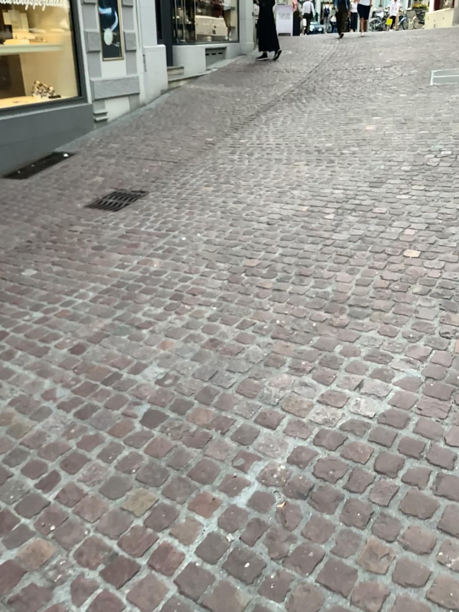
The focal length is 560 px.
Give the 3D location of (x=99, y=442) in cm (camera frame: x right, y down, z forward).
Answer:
(-49, 51, 212)

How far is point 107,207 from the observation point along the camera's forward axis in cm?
482

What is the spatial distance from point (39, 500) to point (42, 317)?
137 centimetres

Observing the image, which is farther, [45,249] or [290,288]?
[45,249]

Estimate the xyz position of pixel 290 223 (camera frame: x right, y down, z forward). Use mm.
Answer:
(431, -584, 3953)

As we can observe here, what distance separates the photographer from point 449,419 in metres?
2.02

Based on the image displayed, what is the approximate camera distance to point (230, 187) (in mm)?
4815

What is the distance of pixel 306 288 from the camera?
3.06 meters

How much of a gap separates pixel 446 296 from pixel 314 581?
1762 mm

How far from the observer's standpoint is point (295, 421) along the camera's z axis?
211cm

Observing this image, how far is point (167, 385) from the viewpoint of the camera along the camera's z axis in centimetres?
239

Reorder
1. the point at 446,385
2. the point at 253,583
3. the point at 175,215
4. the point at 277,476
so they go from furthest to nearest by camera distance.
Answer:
1. the point at 175,215
2. the point at 446,385
3. the point at 277,476
4. the point at 253,583

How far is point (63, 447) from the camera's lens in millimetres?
2116

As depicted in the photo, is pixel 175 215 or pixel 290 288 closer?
pixel 290 288

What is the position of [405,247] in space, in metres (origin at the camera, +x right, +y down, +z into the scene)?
(1.07, -0.36, 3.41)

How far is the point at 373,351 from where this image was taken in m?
2.46

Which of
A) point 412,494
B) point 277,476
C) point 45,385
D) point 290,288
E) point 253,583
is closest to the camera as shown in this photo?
point 253,583

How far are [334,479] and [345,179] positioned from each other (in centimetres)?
329

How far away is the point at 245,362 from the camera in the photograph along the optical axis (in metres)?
2.49

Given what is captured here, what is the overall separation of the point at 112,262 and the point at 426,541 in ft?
8.66

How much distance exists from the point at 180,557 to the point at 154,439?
0.52 metres

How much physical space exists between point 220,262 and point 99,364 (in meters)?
1.18

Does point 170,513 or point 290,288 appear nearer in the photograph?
point 170,513
